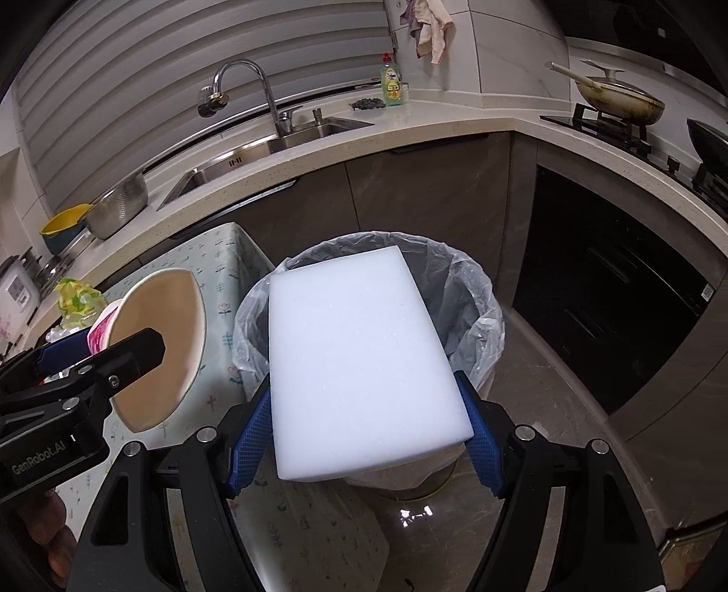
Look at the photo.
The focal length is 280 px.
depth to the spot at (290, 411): 3.7 inches
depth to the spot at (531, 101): 26.7 inches
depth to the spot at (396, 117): 25.2 inches
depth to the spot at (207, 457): 2.5 inches
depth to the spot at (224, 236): 17.6 inches
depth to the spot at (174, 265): 16.5 inches
